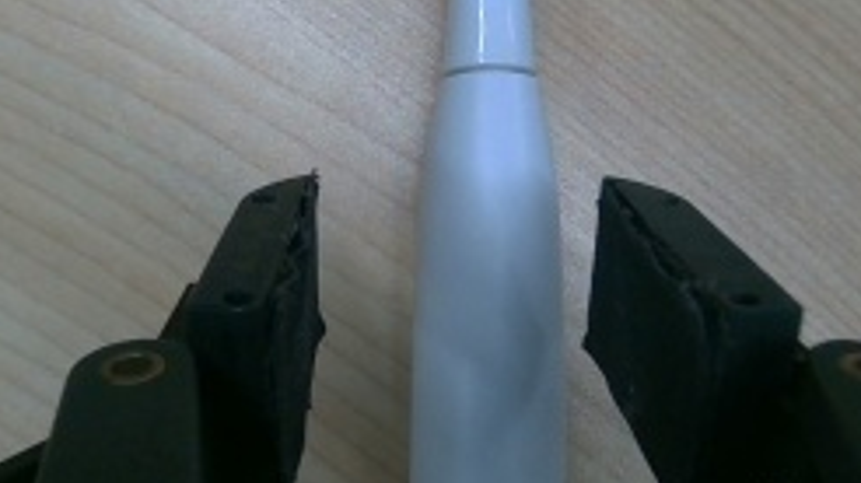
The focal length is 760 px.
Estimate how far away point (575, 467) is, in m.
0.14
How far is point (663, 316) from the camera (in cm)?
7.9
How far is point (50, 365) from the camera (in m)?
0.14
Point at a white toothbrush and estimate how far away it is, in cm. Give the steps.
Pixel: (491, 295)
Opposite edges: (425, 189), (554, 189)
Size in pixels = 554 - 425 = 129 px
Real size ≈ 1.7 cm
Depth = focal length × real size / size in pixels = 760 × 1.7 / 129 = 10.0 cm
